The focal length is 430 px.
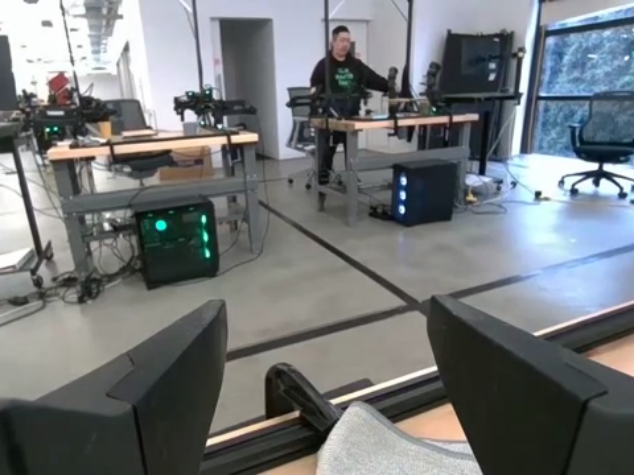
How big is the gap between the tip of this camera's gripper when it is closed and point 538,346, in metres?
0.049

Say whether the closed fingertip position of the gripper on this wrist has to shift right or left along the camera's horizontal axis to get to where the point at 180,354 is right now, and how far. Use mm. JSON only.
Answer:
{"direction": "left", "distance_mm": 26}

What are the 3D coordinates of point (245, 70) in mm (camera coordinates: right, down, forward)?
(-1024, -2351, 5970)

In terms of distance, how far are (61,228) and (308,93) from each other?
2496mm

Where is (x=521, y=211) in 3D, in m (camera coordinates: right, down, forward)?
(1.699, -0.215, 3.708)

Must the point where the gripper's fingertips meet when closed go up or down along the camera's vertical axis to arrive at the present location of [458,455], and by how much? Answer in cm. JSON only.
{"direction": "down", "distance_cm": 13.1}

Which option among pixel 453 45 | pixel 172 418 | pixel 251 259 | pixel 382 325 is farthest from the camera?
pixel 453 45

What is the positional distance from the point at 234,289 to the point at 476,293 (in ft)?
4.350

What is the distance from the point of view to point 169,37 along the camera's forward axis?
4.698m

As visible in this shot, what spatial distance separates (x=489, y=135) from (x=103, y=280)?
386.5cm

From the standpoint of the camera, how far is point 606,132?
13.334 ft

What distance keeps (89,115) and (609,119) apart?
435.7 centimetres

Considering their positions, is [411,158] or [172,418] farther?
[411,158]

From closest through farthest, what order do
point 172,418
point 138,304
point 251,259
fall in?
point 172,418
point 138,304
point 251,259

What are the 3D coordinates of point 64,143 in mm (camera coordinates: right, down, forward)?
(-1516, -566, 2446)

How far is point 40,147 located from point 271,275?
1.609 metres

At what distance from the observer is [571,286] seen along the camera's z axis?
7.884ft

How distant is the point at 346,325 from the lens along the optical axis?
6.719ft

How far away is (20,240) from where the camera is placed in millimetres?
3019

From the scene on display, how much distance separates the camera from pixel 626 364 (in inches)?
16.31

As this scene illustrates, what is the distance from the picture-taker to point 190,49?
4.926 meters

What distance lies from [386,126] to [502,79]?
5.639ft

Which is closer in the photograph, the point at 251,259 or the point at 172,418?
the point at 172,418

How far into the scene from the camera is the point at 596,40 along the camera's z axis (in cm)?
475.8

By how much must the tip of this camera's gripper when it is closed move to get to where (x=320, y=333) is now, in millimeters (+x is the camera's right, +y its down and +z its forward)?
(9, 423, 1874)

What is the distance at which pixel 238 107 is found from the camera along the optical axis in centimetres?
295.9

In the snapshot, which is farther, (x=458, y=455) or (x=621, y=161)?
(x=621, y=161)
